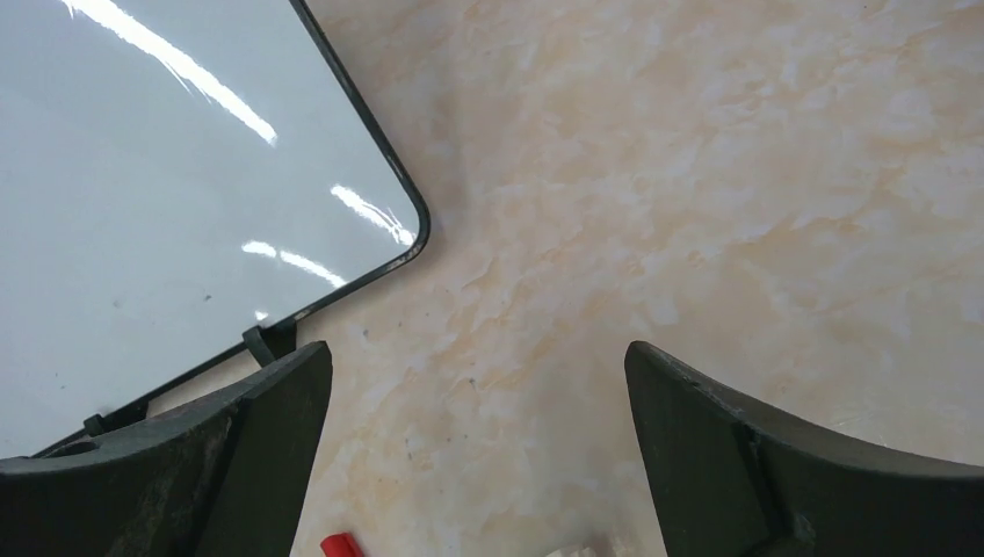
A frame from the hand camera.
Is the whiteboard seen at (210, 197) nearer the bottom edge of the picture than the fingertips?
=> no
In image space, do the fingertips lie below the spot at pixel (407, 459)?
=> no
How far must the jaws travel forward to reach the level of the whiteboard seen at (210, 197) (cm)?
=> 14.2 cm
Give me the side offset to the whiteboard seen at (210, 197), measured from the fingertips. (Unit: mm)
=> left by 158 mm
